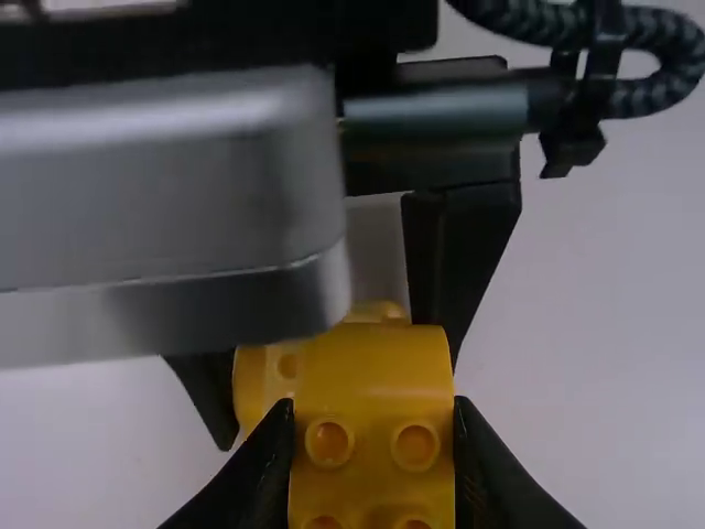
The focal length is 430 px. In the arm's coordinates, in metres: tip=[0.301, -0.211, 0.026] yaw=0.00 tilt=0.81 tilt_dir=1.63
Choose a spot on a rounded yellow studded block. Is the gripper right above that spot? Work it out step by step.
Rounded yellow studded block: at (375, 364)
Going straight down, the gripper lands at: (364, 424)
Gap right in the image ≈ 0.003 m
Gap up in the image ≈ 0.012 m
Image right, in the arm's axes = (cos(yaw), sin(yaw)) = (cos(0.00), sin(0.00)) = (1.000, 0.000)
Image up, in the arm's axes = (-sin(yaw), cos(yaw)) = (0.000, 1.000)
Move = gap right × image right + gap up × image up = 0.003 × (1.000, 0.000) + 0.012 × (0.000, 1.000) = (0.003, 0.012) m
Goal = tip + move = (0.301, -0.211) + (0.003, 0.012) = (0.304, -0.199) m
Length of the move = √(0.003² + 0.012²) = 0.012 m
Lined up (within 0.02 m)? 0.012 < 0.02, so yes
